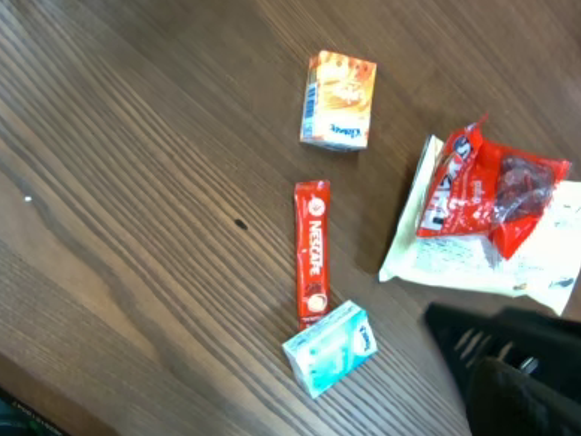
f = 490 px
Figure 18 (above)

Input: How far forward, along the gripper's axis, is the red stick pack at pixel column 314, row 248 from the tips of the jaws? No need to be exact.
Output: approximately 0.29 meters
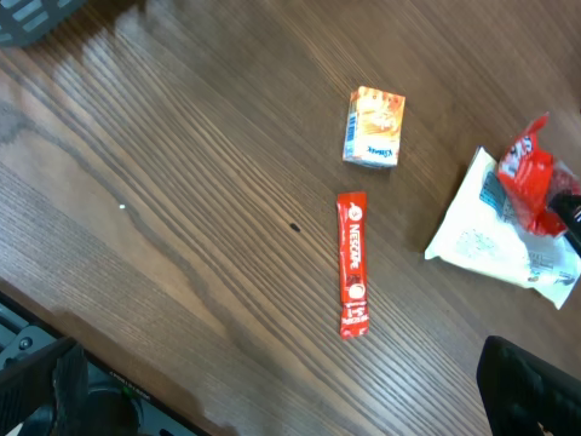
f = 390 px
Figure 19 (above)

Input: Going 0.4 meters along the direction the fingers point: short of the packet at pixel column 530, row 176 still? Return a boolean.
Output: false
